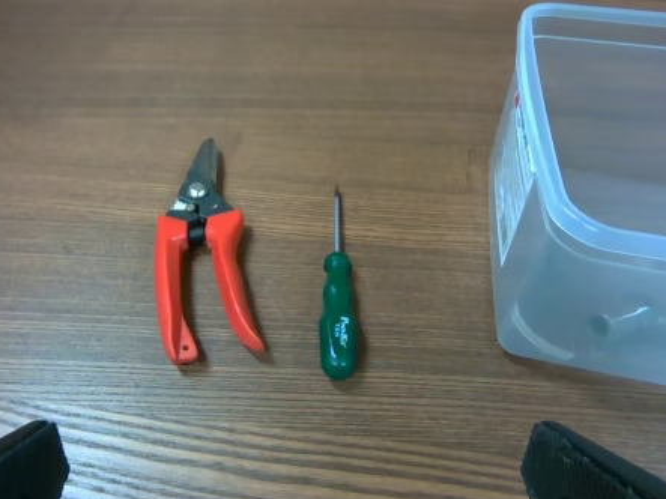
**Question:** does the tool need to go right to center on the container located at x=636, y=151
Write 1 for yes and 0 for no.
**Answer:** 1

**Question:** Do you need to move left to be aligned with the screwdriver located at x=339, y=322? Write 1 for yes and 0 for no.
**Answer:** 0

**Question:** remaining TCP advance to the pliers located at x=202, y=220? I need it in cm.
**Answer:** Roughly 20 cm.

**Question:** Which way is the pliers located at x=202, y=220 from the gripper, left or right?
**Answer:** Left.

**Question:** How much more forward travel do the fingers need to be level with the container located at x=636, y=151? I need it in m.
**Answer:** Roughly 0.25 m.

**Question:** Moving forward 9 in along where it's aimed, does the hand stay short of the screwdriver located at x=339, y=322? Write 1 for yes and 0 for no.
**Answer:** 0

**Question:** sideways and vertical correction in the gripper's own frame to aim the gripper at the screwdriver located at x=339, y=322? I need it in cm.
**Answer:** 2 cm right; 5 cm down.

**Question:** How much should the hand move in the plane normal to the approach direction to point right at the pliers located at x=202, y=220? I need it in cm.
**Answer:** 6 cm left; 3 cm down.

